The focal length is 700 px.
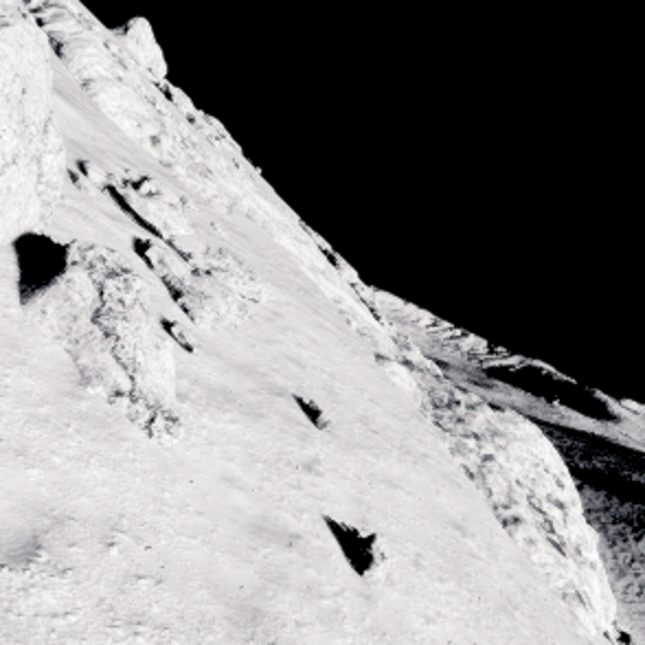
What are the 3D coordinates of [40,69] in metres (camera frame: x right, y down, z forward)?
(-3.70, -3.19, 9.79)

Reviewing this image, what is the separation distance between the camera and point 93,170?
46.0 feet

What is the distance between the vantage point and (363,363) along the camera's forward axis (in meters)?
18.5

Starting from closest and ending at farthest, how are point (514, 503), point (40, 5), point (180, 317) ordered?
point (180, 317) < point (514, 503) < point (40, 5)

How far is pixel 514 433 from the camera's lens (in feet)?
68.7

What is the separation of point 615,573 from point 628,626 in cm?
1196

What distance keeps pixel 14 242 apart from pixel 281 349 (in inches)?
235

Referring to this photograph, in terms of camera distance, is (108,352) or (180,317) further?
(180,317)

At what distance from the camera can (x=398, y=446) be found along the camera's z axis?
14415 millimetres

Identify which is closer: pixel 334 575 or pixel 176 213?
pixel 334 575

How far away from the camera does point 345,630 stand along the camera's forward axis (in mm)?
7156

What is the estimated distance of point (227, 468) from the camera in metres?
8.36

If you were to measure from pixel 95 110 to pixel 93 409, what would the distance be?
13.8 m

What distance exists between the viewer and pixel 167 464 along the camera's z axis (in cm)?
749

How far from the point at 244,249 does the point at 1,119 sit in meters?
10.4

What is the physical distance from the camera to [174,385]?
29.6 feet

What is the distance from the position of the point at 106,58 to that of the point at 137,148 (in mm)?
3582

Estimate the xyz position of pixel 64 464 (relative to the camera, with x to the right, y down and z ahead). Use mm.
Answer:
(-2380, 1324, 6249)

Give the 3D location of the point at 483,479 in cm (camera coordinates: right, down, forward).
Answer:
(411, 410, 1770)

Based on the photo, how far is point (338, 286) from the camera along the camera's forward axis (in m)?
25.2

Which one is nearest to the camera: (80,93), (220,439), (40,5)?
(220,439)

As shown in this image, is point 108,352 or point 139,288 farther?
point 139,288

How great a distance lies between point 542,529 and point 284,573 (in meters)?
13.0
